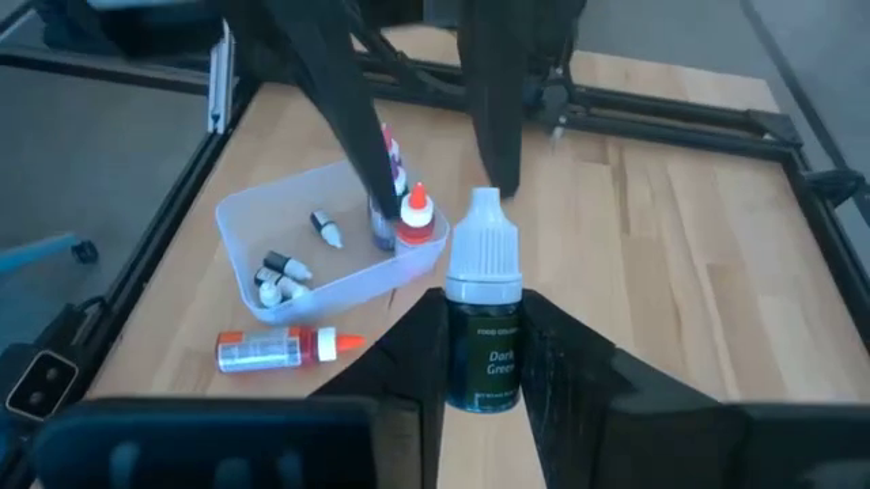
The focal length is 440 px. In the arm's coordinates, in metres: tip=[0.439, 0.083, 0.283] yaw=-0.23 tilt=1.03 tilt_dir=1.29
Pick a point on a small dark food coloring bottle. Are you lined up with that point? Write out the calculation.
Small dark food coloring bottle: at (484, 345)
Where the gripper would land if it went straight down: (475, 320)
Offset right in the image ≈ 0.000 m
Offset up in the image ≈ -0.011 m
Image right, in the arm's axes = (cos(yaw), sin(yaw)) = (cos(-0.23), sin(-0.23)) = (0.974, -0.228)
Image up, in the arm's axes = (-sin(yaw), cos(yaw)) = (0.228, 0.974)
Move = offset right * image right + offset up * image up = 0.000 * (0.974, -0.228) + (-0.011) * (0.228, 0.974) = (-0.003, -0.011) m
Target = tip + move = (0.439, 0.083) + (-0.003, -0.011) = (0.436, 0.072) m
Distance to move = sqrt((-0.003)^2 + (-0.011)^2) = 0.011 m
Lined up (within 0.02 m)? 0.011 < 0.02, so yes
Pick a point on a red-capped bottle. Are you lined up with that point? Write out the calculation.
Red-capped bottle: at (272, 349)
Where the gripper would land if it went straight down: (475, 320)
Offset right in the image ≈ -0.122 m
Offset up in the image ≈ 0.102 m (measured in the arm's xy plane; from this camera angle, the point appears below the landing spot)
Image right, in the arm's axes = (cos(yaw), sin(yaw)) = (cos(-0.23), sin(-0.23)) = (0.974, -0.228)
Image up, in the arm's axes = (-sin(yaw), cos(yaw)) = (0.228, 0.974)
Move = offset right * image right + offset up * image up = -0.122 * (0.974, -0.228) + 0.102 * (0.228, 0.974) = (-0.096, 0.127) m
Target = tip + move = (0.439, 0.083) + (-0.096, 0.127) = (0.343, 0.210) m
Distance to move = sqrt((-0.096)^2 + 0.127^2) = 0.159 m
Lined up (within 0.02 m)? 0.159 >= 0.02, so no
